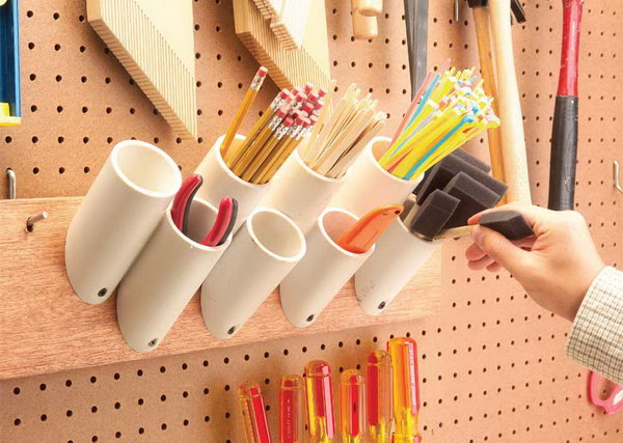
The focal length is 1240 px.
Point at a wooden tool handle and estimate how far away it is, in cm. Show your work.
Pixel: (488, 85)
Edges: (480, 6), (503, 203)
Size in pixels = sqrt((503 - 480)^2 + (203 - 6)^2) = 198 px
True size: about 23.6 cm
Distance from the camera = focal length * true size / size in pixels = 1240 * 23.6 / 198 = 147.8 cm
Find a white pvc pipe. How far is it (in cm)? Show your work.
Pixel: (117, 217)
Edges: (78, 296), (155, 146)
Size in pixels = sqrt((155 - 78)^2 + (296 - 146)^2) = 169 px
True size: about 14.8 cm
Distance from the camera = focal length * true size / size in pixels = 1240 * 14.8 / 169 = 108.6 cm
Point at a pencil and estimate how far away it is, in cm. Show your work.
Pixel: (243, 108)
Edges: (221, 154), (264, 67)
Size in pixels = sqrt((264 - 221)^2 + (154 - 67)^2) = 97 px
True size: about 8.6 cm
Distance from the camera = focal length * true size / size in pixels = 1240 * 8.6 / 97 = 109.9 cm
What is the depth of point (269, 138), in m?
1.124
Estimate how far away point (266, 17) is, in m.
1.251
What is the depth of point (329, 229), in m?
1.246
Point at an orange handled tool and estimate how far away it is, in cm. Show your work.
Pixel: (369, 228)
Edges: (343, 248), (401, 204)
Size in pixels = sqrt((401 - 343)^2 + (248 - 204)^2) = 73 px
True size: about 7.0 cm
Distance from the camera = focal length * true size / size in pixels = 1240 * 7.0 / 73 = 118.9 cm
